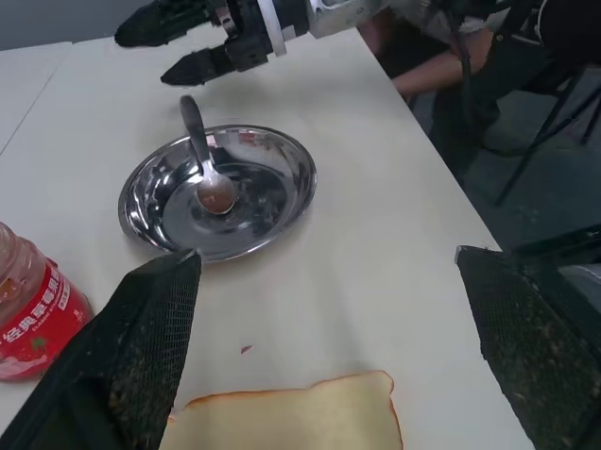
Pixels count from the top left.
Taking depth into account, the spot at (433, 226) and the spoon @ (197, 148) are 17.4 cm apart.
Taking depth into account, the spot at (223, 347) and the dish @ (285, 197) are 11.5 cm apart.
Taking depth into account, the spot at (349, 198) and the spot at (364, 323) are 10.0 cm apart.
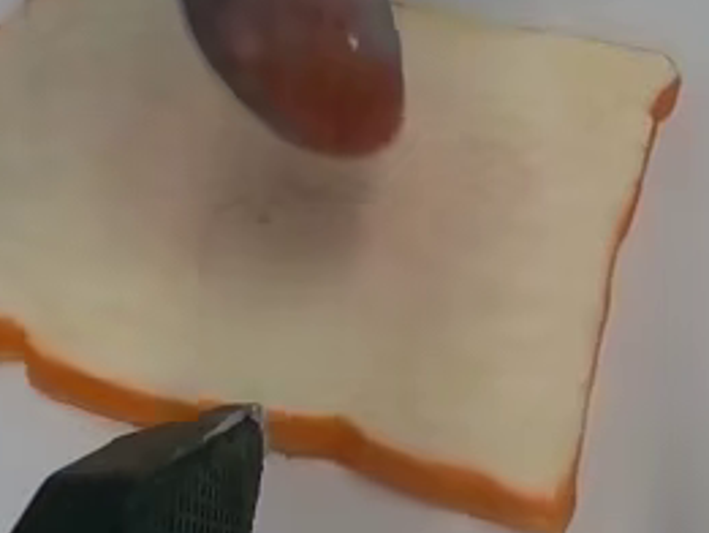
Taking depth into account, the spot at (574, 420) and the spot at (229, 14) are 8.4 cm apart.
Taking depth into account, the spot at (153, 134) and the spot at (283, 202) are 2.9 cm apart.
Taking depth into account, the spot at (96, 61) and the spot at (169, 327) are 6.1 cm apart.
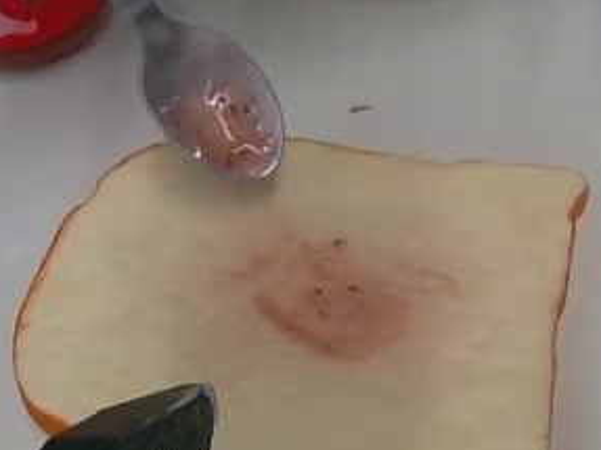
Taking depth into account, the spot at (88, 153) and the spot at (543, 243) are 14.0 cm apart.
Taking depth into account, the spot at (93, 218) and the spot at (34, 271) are 2.6 cm apart.
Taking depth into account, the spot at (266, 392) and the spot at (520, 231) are 7.9 cm apart.
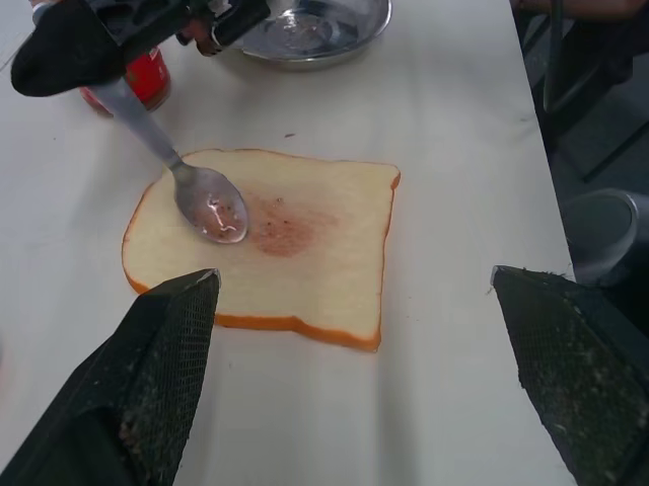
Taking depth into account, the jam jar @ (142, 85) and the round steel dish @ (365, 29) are 16.9 cm apart.
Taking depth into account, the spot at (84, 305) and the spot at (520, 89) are 31.0 cm apart.
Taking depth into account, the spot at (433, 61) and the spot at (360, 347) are 23.2 cm apart.
